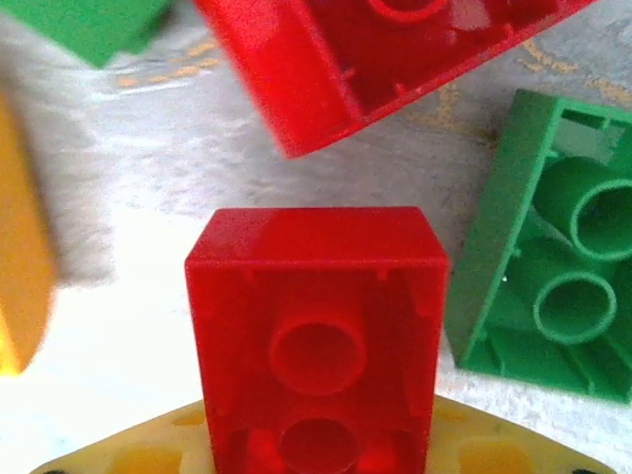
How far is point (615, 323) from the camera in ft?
0.286

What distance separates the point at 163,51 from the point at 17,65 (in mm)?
31

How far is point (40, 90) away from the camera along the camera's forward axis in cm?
9.6

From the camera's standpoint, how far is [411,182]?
0.096m

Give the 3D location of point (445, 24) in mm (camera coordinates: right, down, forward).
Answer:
(19, -31, 69)

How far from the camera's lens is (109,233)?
106 mm

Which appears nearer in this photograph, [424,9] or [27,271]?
[424,9]

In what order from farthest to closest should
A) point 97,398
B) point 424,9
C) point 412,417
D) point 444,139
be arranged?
point 97,398
point 444,139
point 424,9
point 412,417

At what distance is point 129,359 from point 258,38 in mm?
86

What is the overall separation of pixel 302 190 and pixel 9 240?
2.31 inches

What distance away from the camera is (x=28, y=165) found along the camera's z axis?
102mm

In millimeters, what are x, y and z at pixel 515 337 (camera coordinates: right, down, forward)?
(39, 19, 92)

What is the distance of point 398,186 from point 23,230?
77 millimetres

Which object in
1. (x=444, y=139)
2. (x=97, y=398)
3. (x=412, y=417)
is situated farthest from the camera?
(x=97, y=398)

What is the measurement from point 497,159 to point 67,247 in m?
0.095

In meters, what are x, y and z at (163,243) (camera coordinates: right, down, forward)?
(-0.034, 0.001, 0.106)

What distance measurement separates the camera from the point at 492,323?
0.306 feet

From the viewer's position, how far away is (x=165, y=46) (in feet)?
0.297

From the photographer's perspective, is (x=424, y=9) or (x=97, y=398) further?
(x=97, y=398)

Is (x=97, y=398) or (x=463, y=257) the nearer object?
(x=463, y=257)

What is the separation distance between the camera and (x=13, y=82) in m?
0.095

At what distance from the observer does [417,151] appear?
3.69 inches

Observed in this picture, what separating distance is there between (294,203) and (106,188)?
0.041 meters
